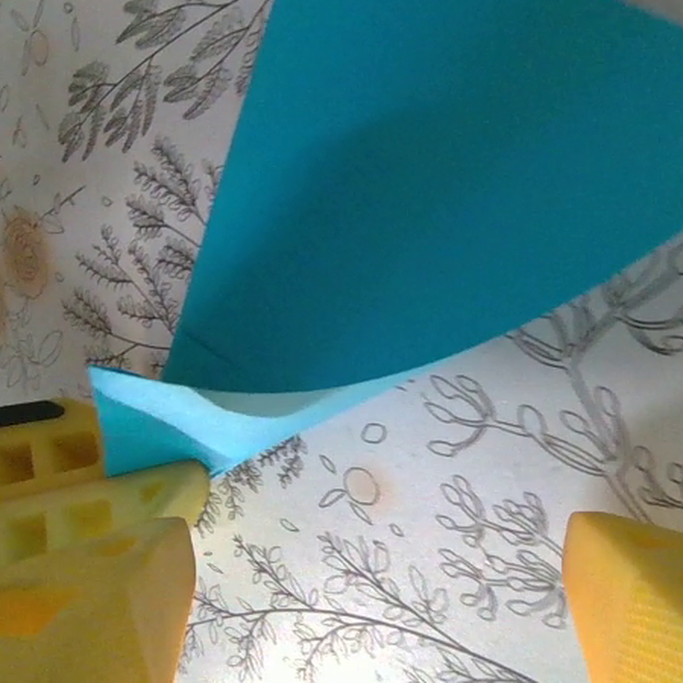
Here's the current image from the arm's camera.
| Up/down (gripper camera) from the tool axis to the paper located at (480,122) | up |
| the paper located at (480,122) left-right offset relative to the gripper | 1.7 centimetres right |
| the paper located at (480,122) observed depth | 9.7 centimetres |
